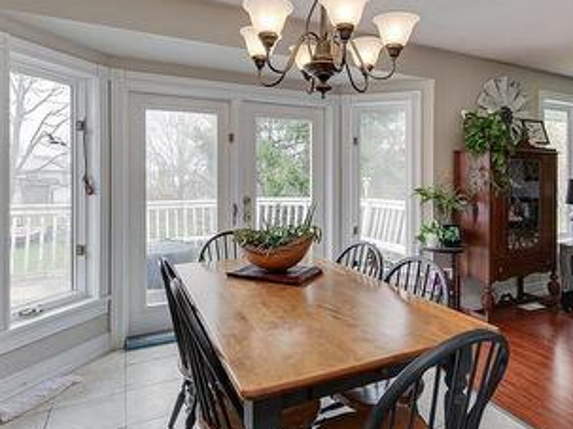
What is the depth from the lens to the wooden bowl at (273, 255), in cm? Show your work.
Edge pixels: (244, 253), (312, 244)
Physical size parallel to the image plane: about 33.3 cm
Size in pixels = sqrt((312 - 244)^2 + (253 - 244)^2) = 69 px
Focal length: about 410 px
Distance = focal length * physical size / size in pixels = 410 * 33.3 / 69 = 197.9 cm
